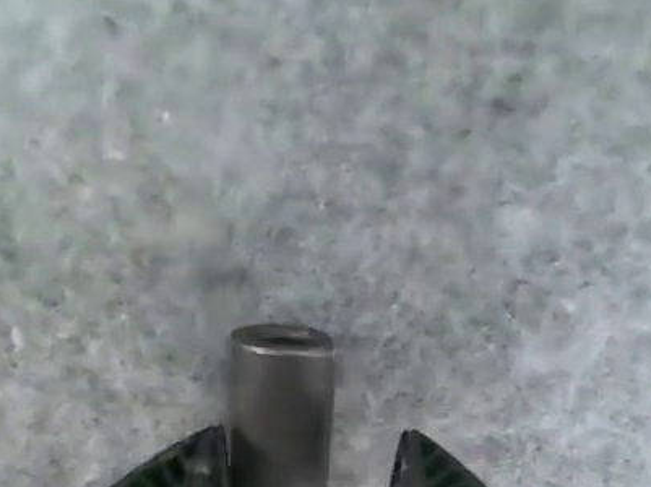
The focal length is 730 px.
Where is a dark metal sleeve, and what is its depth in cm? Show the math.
Pixel: (280, 380)
Endpoints: (229, 433), (329, 434)
Size in pixels = sqrt((329 - 229)**2 + (434 - 433)**2) = 100 px
Real size ~ 1.7 cm
Distance = focal length * real size / size in pixels = 730 * 1.7 / 100 = 12.4 cm
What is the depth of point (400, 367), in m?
0.14
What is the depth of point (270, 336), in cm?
12.1
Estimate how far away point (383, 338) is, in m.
0.13
